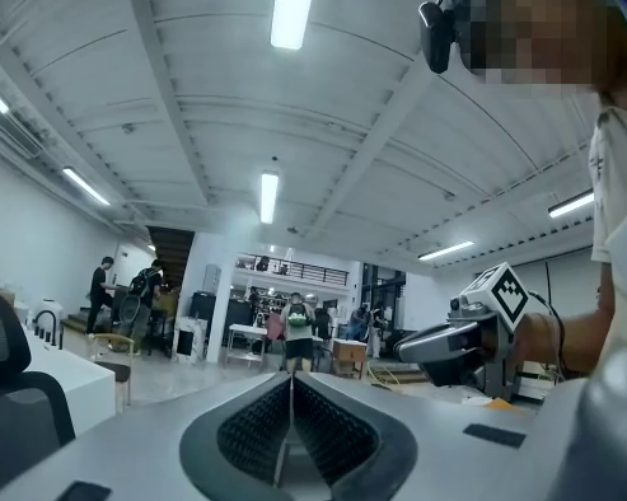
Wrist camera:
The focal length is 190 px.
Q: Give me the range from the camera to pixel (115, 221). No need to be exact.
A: Approximately 3.1 m.
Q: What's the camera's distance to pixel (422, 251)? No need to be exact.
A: About 4.1 m from the camera.
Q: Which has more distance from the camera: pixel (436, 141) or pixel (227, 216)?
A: Pixel (227, 216) is more distant.
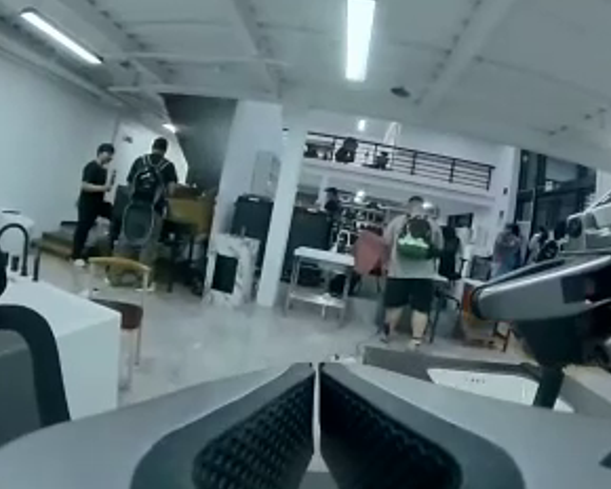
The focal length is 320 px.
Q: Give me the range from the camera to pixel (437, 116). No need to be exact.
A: Approximately 3.6 m.
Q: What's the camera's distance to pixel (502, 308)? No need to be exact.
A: About 0.2 m from the camera.
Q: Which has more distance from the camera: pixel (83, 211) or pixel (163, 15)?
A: Pixel (83, 211) is more distant.
